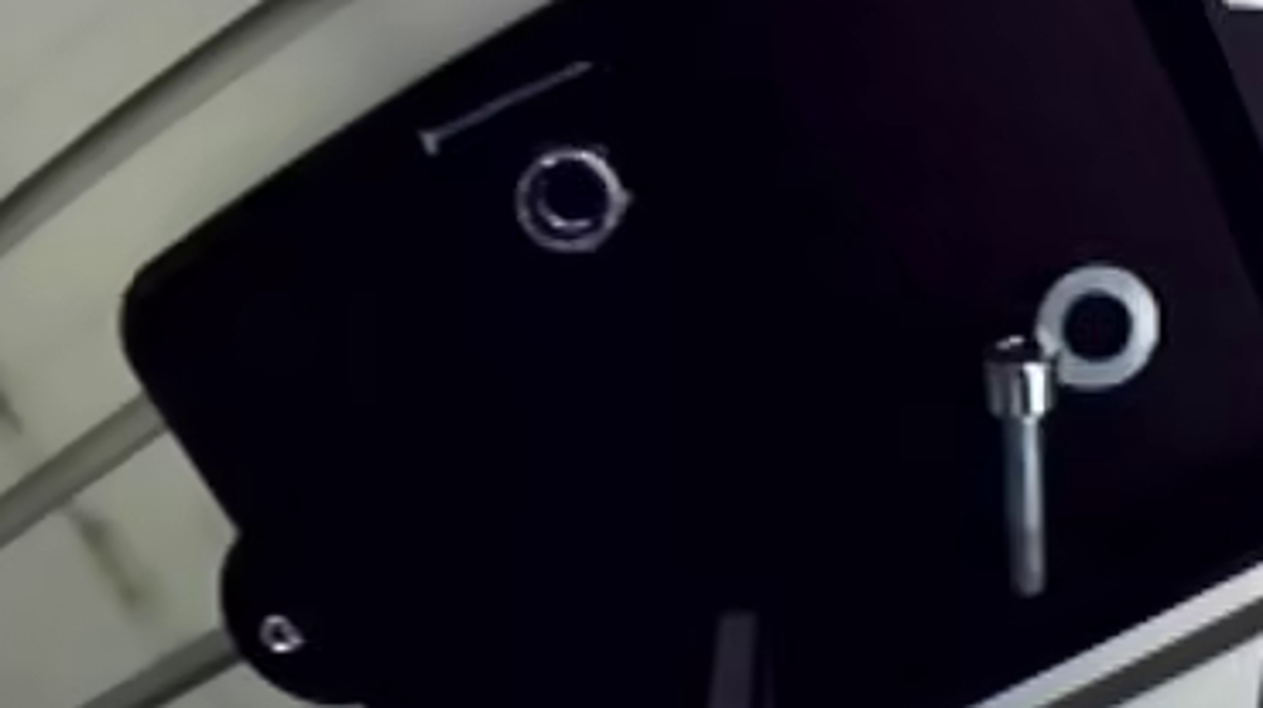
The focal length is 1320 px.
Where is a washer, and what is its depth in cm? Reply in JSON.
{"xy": [1103, 282], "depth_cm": 23.1}
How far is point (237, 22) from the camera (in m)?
0.217
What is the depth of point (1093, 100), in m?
0.218
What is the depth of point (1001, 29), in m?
0.212
